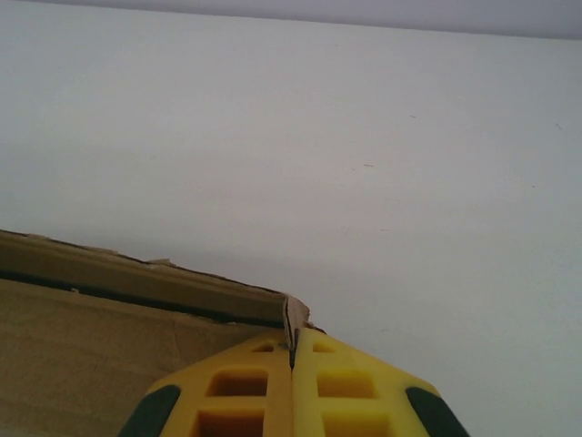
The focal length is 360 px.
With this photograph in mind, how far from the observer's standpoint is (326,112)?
0.375 m

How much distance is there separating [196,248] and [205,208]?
0.125 feet

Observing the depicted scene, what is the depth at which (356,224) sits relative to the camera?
0.902 ft

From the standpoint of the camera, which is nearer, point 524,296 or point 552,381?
point 552,381

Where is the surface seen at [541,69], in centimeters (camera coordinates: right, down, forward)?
(33.3, -19.9, 47.1)

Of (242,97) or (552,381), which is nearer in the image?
(552,381)

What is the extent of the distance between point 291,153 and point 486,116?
230 mm

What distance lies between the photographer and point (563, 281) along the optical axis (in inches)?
9.87

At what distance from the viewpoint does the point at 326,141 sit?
34.1cm

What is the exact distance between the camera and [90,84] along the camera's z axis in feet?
1.257

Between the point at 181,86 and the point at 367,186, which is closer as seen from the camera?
the point at 367,186

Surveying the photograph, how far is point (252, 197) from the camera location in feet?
0.941

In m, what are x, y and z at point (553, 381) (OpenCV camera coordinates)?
(0.151, 0.095, 0.205)

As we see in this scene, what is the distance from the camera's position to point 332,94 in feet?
1.308

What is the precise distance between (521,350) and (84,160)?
356 millimetres

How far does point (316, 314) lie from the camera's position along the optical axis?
0.223 meters

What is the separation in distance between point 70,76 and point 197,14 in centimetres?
22.6

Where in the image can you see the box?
(109, 336)
